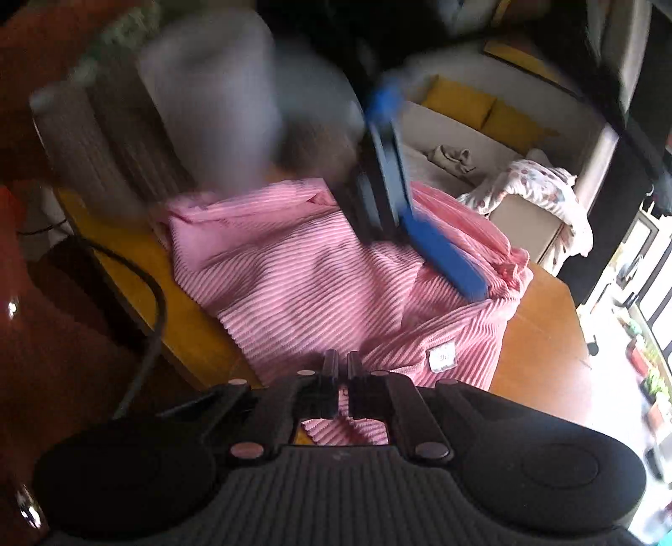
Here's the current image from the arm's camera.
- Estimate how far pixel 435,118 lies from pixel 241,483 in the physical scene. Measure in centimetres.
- 187.1 centimetres.
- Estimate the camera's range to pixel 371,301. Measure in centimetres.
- 21.5 centimetres.
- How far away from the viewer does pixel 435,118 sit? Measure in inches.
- 60.5 inches.
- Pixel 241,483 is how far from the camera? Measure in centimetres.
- 4.8 centimetres.
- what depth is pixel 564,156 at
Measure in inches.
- 44.9 inches.
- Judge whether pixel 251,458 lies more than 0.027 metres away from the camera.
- Yes.
